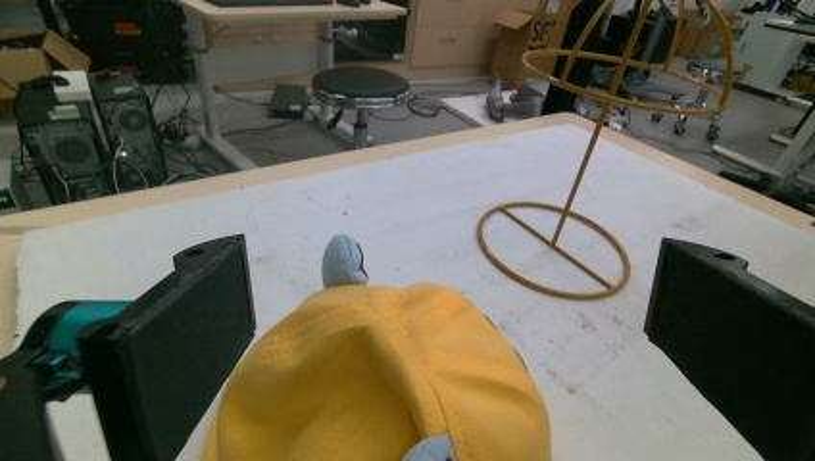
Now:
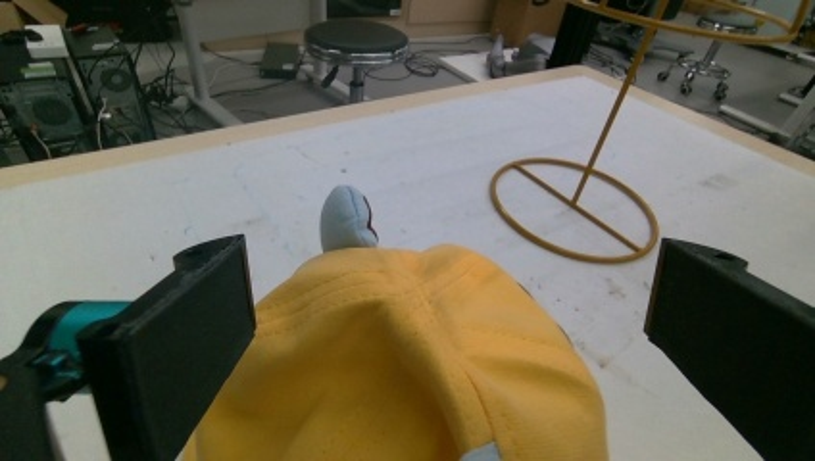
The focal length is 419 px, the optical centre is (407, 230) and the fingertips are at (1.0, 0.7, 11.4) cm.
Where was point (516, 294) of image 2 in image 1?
[481, 324]
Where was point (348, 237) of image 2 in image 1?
[344, 276]
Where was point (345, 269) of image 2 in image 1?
[340, 302]
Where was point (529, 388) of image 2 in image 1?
[481, 397]
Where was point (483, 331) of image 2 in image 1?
[449, 352]
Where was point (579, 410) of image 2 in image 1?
[522, 415]
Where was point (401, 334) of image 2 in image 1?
[380, 351]
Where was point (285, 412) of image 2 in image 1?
[290, 416]
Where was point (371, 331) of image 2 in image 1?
[359, 351]
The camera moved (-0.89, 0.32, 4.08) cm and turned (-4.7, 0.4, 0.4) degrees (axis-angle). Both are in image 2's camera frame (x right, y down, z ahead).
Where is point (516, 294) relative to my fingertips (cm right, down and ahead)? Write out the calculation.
Same point in image 1: (481, 324)
Lens distortion: small
Corrected for the turn = (481, 324) rotated by (4.7, -0.4, -0.4) degrees = (477, 288)
Shift in x = 477 − 516 = -39 px
Pixels from centre = 477 − 407 = 70 px
Depth = (focal length × move right − pixels from centre × move ahead) / shift = (419 × (-0.89) − 70 × 4.08) / (-39) = (-372.91 − 285.6) / (-39) = -658.51 / (-39) = 16.9 cm
Right of the camera = (x − centre x) × depth / focal length = (516 − 407) × 16.9 / 419 = 4.4 cm
Down from the camera = (y − centre y) × depth / focal length = (294 − 230) × 16.9 / 419 = 2.6 cm
From the fingertips = (right, down, depth) − fingertips = (4.4, 2.6, 16.9) − (1.0, 0.7, 11.4) = (3.4, 1.9, 5.5) cm
Is that point where the fingertips would close? no
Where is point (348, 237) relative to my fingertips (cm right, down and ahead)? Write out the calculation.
Same point in image 1: (344, 276)
Lens distortion: small
Corrected for the turn = (344, 276) rotated by (4.7, -0.4, -0.4) degrees = (342, 242)
Shift in x = 342 − 348 = -6 px, too small to triangulate
Estimated depth ≈ 15.6 cm
Right of the camera = (x − centre x) × depth / focal length = (348 − 407) × 15.6 / 419 = -2.2 cm
Down from the camera = (y − centre y) × depth / focal length = (237 − 230) × 15.6 / 419 = 0.3 cm
From the fingertips = (right, down, depth) − fingertips = (-2.2, 0.3, 15.6) − (1.0, 0.7, 11.4) = (-3.2, -0.4, 4.2) cm
Is that point where the fingertips would close? no
